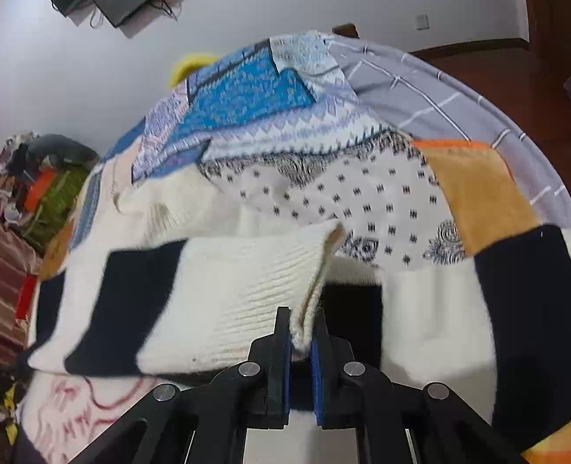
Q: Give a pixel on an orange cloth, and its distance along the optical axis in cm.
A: column 479, row 193, 18.9 cm
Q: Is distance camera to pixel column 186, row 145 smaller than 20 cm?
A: nope
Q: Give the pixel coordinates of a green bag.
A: no green bag visible
